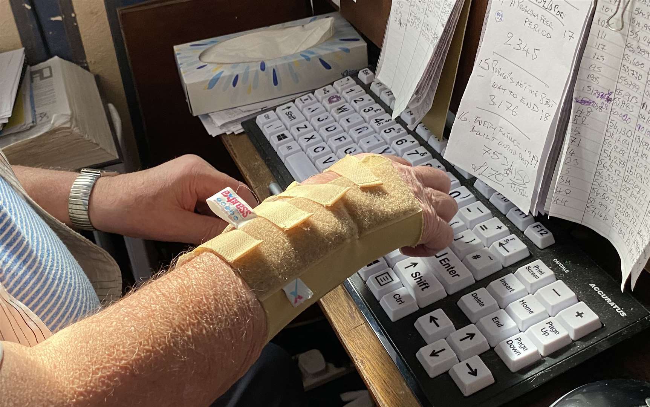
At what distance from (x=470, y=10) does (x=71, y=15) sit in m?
0.77

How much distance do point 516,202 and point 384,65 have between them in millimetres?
292

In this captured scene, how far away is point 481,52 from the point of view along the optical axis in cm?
57

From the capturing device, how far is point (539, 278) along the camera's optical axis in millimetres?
511

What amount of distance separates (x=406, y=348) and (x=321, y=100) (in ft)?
1.40

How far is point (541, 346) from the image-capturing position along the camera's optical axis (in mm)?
465

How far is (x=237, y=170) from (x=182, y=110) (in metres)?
0.17

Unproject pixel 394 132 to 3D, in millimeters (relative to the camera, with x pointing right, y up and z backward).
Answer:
(91, 94, -711)

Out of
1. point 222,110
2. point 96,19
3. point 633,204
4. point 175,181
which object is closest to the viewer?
point 633,204

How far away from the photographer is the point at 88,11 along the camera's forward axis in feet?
3.36

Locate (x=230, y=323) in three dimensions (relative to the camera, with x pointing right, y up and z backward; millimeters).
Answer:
(-73, -93, -420)

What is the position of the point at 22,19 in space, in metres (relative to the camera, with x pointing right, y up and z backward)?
(-0.56, 0.34, -1.00)

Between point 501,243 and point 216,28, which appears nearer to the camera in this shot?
point 501,243

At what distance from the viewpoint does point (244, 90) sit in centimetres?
86

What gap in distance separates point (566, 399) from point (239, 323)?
259mm

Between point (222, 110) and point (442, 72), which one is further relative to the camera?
point (222, 110)

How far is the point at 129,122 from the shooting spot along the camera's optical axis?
1172 millimetres

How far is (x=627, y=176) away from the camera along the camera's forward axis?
48 cm

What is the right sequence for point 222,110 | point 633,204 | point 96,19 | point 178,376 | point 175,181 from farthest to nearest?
1. point 96,19
2. point 222,110
3. point 175,181
4. point 633,204
5. point 178,376

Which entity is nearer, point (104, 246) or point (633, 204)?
point (633, 204)

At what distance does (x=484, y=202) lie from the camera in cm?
61

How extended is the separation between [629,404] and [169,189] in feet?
1.68

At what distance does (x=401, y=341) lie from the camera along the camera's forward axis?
490mm
